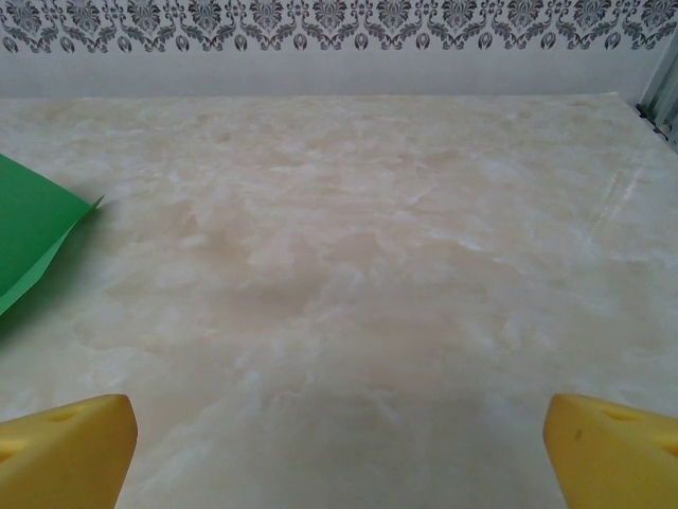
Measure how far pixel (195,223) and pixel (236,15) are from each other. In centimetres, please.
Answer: Straight line: 23.7 centimetres.
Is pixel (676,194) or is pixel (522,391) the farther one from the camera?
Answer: pixel (676,194)
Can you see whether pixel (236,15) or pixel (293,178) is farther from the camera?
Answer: My answer is pixel (236,15).
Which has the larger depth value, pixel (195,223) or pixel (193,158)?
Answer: It's pixel (193,158).
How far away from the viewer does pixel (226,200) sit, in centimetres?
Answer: The depth is 29.8 centimetres.
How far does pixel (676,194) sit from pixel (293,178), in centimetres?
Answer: Close to 27.5 centimetres.
